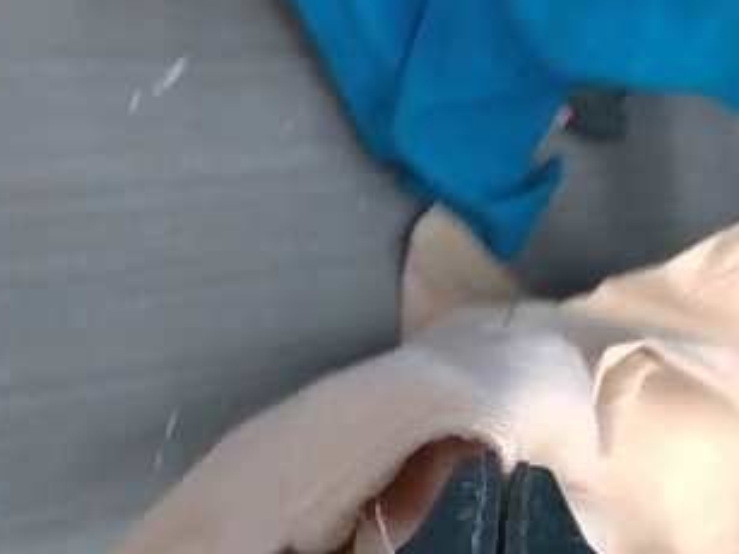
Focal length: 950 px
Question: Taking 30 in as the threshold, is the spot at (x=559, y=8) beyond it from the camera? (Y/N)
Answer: N

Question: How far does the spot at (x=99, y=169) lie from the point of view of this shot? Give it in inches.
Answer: 19.0 in

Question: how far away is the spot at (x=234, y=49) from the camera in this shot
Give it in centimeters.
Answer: 51.7 cm

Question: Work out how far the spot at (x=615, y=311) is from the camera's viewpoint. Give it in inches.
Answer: 16.5 in

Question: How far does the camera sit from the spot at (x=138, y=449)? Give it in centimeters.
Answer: 46.2 cm

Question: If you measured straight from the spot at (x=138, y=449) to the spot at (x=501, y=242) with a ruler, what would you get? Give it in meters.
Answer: 0.214 m

